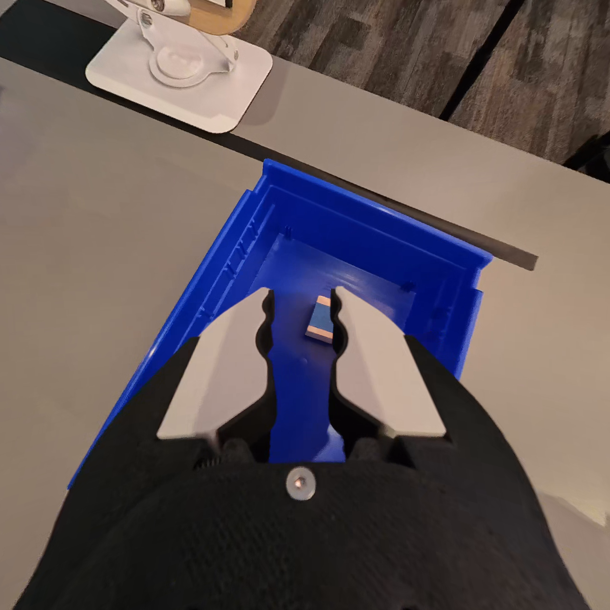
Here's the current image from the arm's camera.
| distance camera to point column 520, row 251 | 0.332 m |
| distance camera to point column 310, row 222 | 0.273 m |
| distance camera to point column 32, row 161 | 0.324 m |
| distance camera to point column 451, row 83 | 1.340 m |
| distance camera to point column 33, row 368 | 0.270 m |
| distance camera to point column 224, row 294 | 0.246 m |
